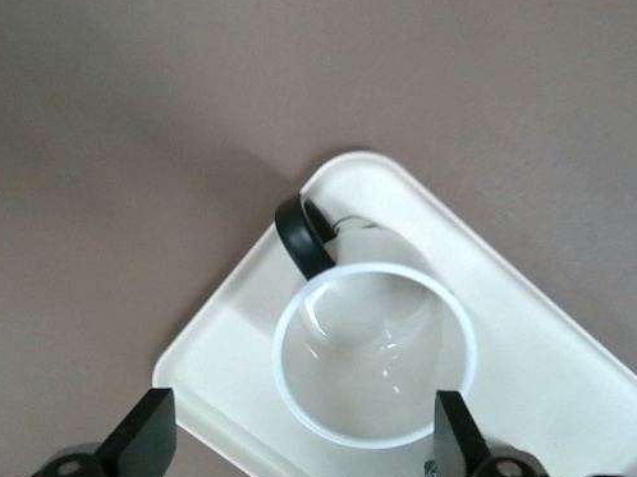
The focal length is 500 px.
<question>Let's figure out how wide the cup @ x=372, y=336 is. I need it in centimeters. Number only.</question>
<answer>8.6</answer>
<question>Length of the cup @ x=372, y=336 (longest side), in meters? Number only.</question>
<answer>0.123</answer>
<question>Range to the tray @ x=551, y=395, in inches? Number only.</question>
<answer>12.8</answer>
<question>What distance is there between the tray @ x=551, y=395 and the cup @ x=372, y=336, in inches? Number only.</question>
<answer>5.0</answer>
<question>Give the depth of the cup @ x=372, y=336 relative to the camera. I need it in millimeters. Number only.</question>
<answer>314</answer>
